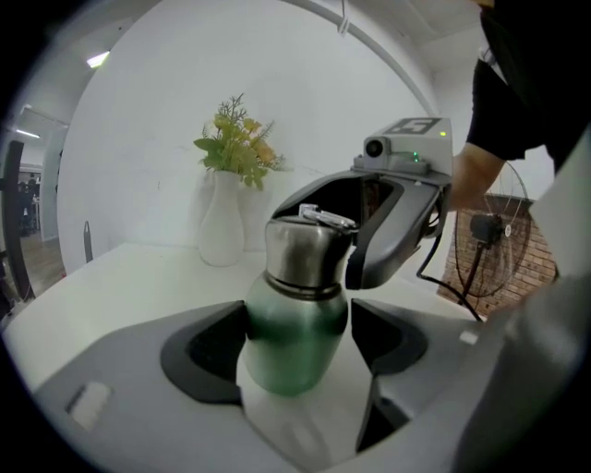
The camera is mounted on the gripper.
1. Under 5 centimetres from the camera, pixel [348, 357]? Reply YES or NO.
NO
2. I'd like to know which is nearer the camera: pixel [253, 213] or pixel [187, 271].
pixel [187, 271]
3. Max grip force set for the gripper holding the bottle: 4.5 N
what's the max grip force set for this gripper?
The max grip force is set to 4.5 N.
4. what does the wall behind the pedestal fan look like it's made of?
The wall behind the fan looks like it's made of brick.
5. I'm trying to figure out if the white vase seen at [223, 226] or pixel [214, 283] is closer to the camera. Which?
pixel [214, 283]
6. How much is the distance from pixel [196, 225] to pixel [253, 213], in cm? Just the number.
16.8
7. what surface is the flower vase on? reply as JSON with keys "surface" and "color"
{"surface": "tabletop", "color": "white"}
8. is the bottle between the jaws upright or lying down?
upright
